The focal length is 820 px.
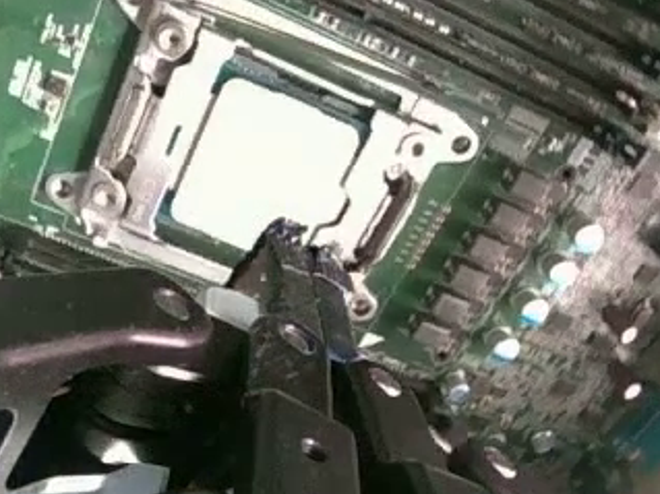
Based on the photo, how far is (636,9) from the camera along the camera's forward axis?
0.22 m

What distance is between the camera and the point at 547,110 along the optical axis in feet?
0.75

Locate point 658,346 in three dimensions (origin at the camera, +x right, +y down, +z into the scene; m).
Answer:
(0.101, 0.031, 0.264)

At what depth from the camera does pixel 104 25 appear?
206mm

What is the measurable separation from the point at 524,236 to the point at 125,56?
12.2 centimetres

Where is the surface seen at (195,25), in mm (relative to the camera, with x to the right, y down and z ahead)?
(-33, -54, 203)

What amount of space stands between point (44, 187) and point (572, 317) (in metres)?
0.16

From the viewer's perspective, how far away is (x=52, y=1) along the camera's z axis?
20.1cm

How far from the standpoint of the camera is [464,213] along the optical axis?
0.24m

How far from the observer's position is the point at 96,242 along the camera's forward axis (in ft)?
0.74

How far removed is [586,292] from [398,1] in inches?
4.17

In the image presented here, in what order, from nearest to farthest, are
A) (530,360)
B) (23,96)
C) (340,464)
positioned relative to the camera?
1. (340,464)
2. (23,96)
3. (530,360)

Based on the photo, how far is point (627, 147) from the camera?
0.22 meters

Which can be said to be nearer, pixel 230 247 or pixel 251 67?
pixel 251 67

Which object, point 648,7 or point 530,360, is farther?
point 530,360

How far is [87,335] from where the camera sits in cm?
9.3

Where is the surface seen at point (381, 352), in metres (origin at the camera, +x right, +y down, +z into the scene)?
(0.016, 0.033, 0.258)

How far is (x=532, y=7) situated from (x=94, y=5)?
10.8cm

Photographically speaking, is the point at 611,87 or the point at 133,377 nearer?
the point at 133,377

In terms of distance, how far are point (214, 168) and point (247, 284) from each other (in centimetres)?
7.3

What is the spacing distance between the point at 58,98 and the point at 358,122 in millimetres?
78

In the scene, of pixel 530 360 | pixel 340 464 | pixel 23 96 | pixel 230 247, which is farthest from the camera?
pixel 530 360

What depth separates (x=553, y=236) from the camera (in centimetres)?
24.6
